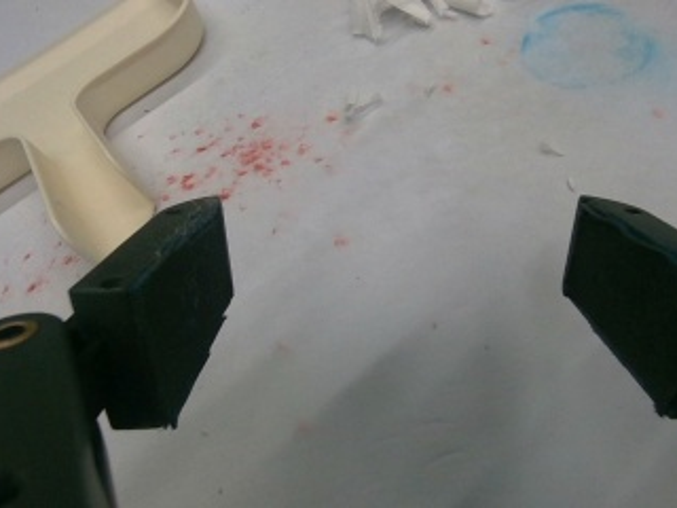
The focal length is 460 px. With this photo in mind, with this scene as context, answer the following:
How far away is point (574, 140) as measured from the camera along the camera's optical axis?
14.3 cm

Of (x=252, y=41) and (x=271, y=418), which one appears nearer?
(x=271, y=418)

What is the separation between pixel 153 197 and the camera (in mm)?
184

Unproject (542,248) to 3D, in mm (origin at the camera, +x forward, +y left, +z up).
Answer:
(127, -59, 1)

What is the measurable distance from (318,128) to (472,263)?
8.5 cm

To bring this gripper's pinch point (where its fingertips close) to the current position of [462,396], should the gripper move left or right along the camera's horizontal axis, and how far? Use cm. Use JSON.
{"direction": "right", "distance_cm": 1.8}

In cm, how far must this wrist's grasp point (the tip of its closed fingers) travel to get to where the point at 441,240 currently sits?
3.6

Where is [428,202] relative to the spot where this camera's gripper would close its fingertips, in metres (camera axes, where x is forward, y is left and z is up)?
(0.040, -0.016, 0.012)

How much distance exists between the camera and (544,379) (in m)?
0.11

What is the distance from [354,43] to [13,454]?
19.5 centimetres

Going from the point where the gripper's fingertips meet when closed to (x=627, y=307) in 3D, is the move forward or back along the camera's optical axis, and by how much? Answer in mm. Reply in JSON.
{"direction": "back", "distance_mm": 49}

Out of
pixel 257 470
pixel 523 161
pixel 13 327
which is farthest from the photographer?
pixel 523 161

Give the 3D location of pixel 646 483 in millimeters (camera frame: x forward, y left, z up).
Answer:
(93, -66, -50)

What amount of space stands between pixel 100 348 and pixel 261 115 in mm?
146

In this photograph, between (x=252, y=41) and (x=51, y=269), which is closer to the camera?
(x=51, y=269)

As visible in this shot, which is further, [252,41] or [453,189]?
[252,41]

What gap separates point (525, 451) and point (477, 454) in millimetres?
11

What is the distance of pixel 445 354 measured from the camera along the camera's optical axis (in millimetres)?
120

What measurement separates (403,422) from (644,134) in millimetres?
116

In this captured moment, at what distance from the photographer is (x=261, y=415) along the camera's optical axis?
126 mm

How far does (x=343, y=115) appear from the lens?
0.588ft

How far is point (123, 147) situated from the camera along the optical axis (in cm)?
20.7

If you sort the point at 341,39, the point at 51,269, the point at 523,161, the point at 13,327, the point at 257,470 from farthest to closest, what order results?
1. the point at 341,39
2. the point at 51,269
3. the point at 523,161
4. the point at 257,470
5. the point at 13,327

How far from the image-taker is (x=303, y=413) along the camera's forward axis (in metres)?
0.12

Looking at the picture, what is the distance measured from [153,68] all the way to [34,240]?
0.09 metres

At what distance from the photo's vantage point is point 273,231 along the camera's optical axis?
159mm

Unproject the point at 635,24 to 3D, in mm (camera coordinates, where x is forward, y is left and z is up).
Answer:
(162, -111, 86)
